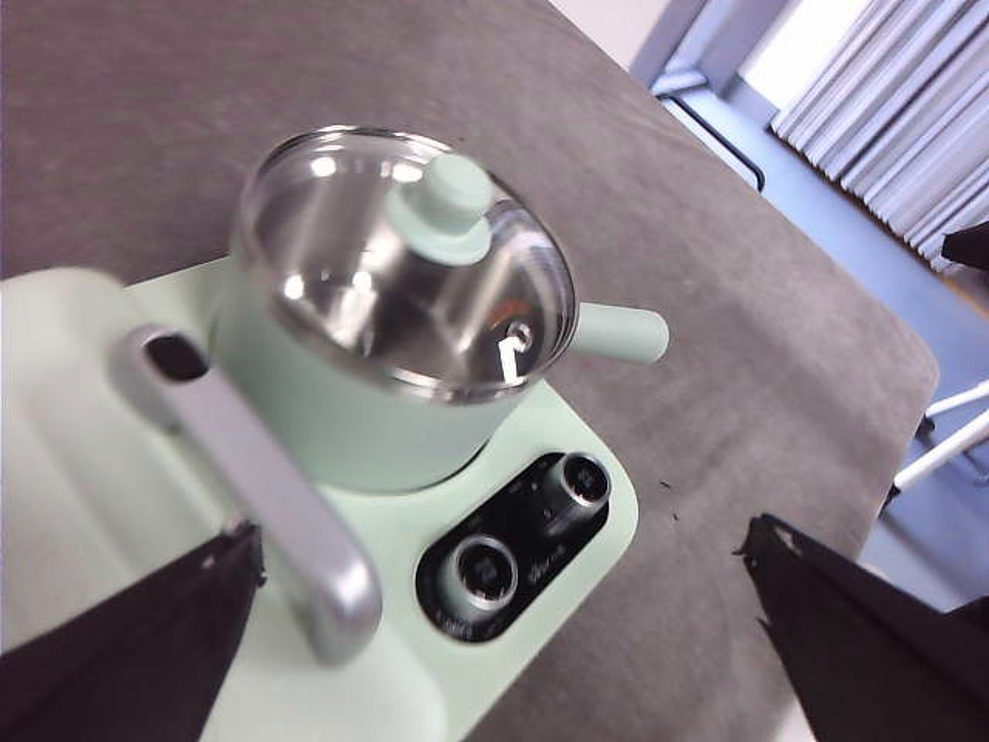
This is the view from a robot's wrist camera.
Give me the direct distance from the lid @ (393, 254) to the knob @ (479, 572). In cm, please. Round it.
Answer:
about 15 cm
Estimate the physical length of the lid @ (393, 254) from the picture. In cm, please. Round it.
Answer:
about 15 cm
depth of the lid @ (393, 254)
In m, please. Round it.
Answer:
about 0.30 m
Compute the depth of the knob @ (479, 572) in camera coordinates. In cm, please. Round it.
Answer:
about 32 cm
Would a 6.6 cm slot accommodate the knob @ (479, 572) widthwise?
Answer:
yes
